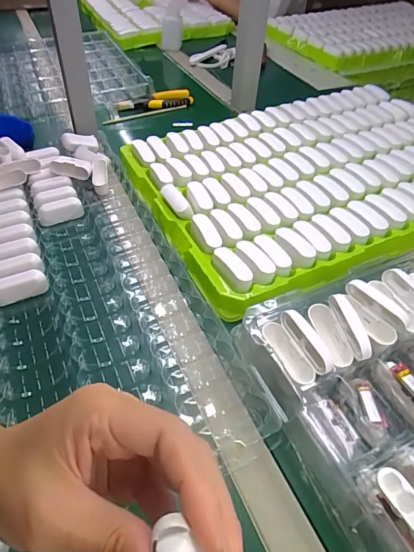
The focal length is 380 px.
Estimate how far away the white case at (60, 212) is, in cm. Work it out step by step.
Opposite edges: (37, 218), (82, 205)
True span: about 7.0 cm
Span in the image = sqrt((82 - 37)^2 + (218 - 205)^2) = 47 px
Distance = focal length * true span / span in the image = 380 * 7.0 / 47 = 56.6 cm
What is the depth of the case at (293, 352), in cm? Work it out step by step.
Opposite edges: (283, 312), (325, 374)
True span: about 7.1 cm
Span in the image = sqrt((325 - 283)^2 + (374 - 312)^2) = 75 px
Distance = focal length * true span / span in the image = 380 * 7.1 / 75 = 36.0 cm
